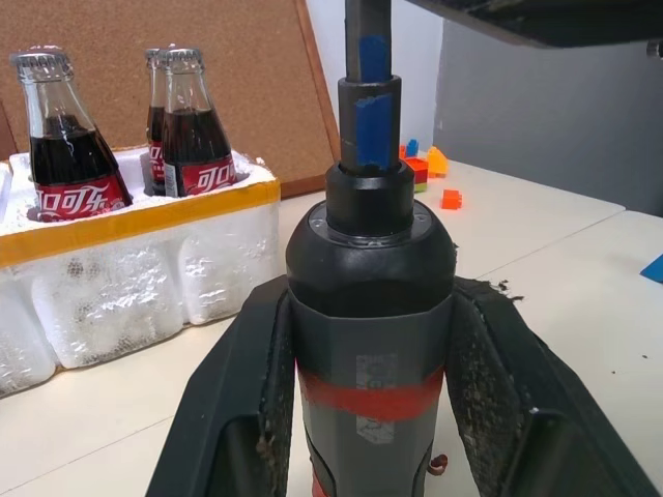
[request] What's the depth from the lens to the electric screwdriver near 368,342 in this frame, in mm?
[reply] 75 millimeters
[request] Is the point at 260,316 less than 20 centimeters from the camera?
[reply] yes
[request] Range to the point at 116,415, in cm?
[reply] 23.5 centimeters
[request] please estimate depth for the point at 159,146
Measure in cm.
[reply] 31.6 centimeters
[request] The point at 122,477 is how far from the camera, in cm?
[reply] 20.0 centimeters
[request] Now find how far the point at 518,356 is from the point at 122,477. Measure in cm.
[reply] 21.2 centimeters
